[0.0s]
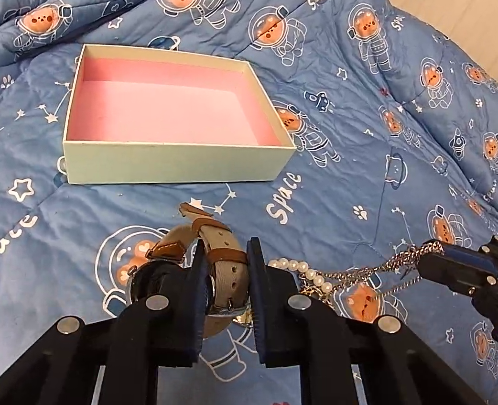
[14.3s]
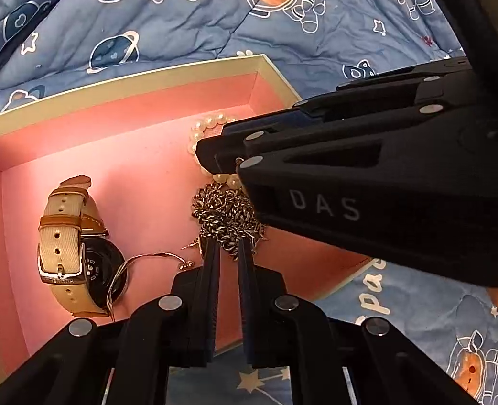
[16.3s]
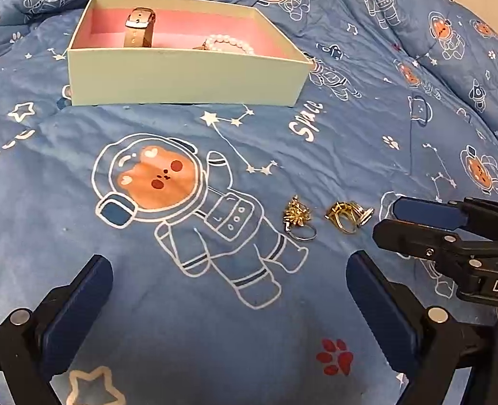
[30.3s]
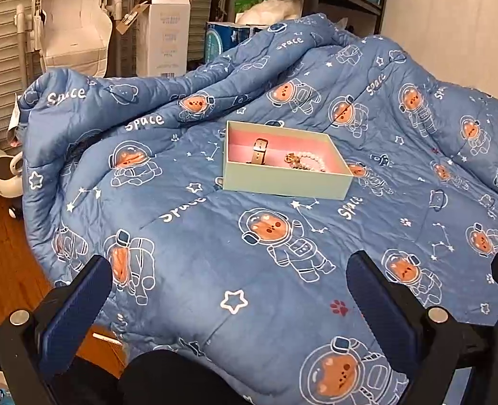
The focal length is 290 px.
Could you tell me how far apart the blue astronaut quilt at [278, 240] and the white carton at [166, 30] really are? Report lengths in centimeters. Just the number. 65.0
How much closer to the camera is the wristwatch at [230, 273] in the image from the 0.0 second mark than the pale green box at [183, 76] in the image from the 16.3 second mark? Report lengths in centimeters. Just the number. 9.5
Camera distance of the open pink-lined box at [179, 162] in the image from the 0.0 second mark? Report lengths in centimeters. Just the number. 22.7
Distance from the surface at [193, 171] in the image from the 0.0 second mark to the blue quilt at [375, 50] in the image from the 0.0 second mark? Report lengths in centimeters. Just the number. 44.2
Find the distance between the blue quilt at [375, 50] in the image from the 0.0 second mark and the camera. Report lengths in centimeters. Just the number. 46.2
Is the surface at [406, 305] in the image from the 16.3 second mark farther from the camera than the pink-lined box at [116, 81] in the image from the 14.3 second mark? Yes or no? no
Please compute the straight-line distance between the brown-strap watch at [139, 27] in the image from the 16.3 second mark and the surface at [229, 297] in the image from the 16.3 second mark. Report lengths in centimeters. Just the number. 20.8
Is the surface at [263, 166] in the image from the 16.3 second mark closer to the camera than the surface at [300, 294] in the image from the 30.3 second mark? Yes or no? yes
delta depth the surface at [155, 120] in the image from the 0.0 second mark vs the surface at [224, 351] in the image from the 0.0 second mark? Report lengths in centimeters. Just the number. 10.0
